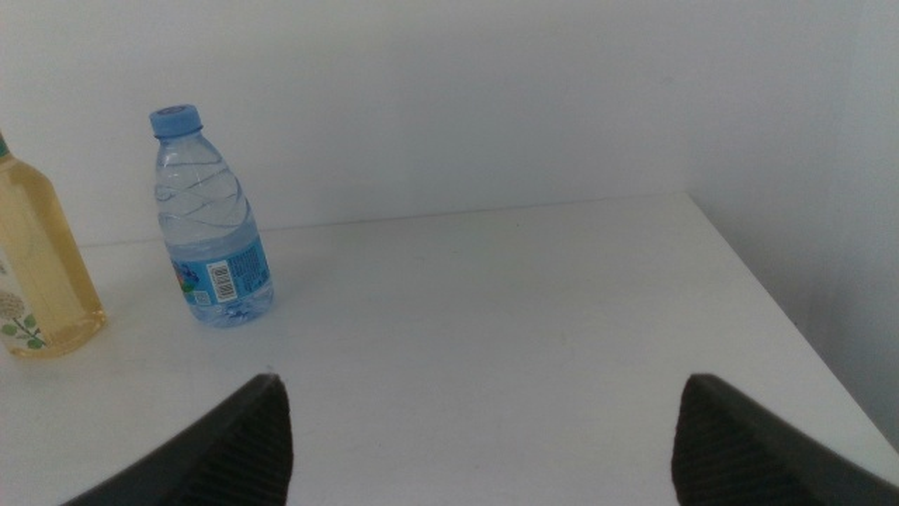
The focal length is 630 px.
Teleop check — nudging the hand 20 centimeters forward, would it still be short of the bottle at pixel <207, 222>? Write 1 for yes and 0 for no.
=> 1
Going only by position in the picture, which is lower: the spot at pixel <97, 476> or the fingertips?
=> the spot at pixel <97, 476>
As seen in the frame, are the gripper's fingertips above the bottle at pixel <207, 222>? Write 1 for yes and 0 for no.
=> 0
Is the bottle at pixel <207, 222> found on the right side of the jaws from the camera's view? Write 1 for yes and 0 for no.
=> 0
